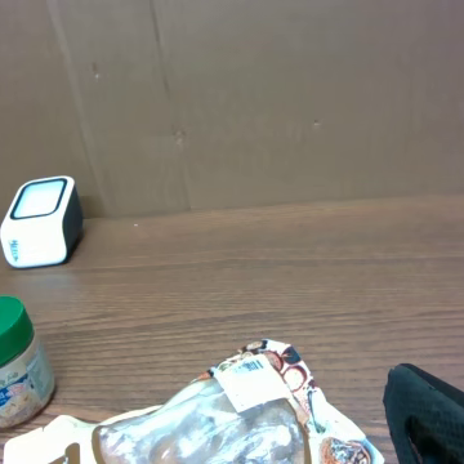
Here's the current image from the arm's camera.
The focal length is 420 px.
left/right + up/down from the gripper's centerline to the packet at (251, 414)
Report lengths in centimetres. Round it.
Needs 4 cm to the right and 14 cm down to point at the packet at (251, 414).

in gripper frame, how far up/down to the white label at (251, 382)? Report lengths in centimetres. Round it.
For the arm to point straight at the white label at (251, 382), its up/down shift in gripper coordinates is 14 cm down.

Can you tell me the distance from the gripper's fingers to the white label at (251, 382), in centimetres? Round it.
The fingertips are 21 cm from the white label at (251, 382).

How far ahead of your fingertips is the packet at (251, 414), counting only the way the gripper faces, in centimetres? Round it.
Approx. 12 cm.

